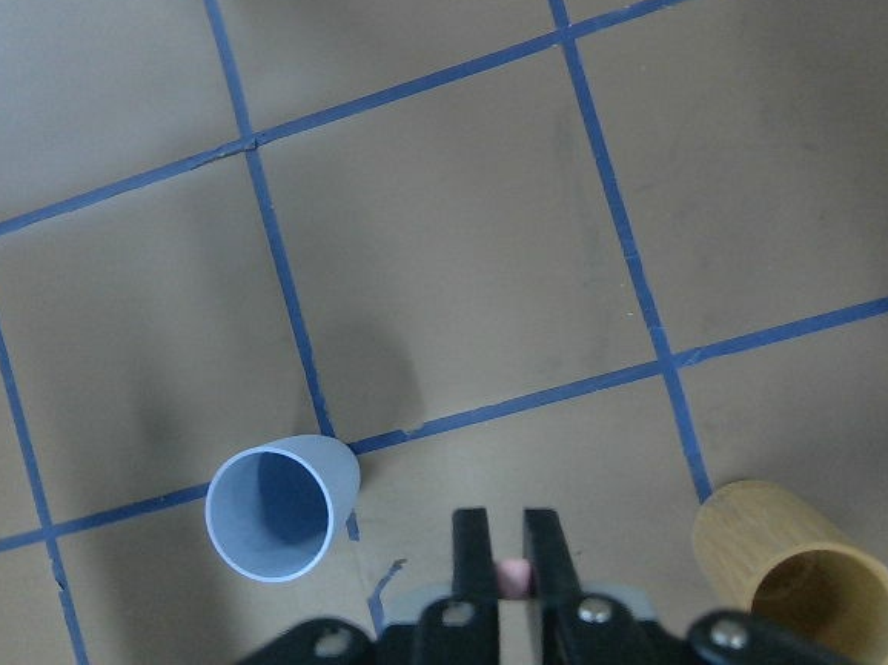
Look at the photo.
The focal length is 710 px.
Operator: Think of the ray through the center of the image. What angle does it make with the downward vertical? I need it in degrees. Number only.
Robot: 9
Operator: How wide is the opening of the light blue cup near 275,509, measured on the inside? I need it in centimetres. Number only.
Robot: 7.2
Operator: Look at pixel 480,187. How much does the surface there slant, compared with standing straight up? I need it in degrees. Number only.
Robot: 90
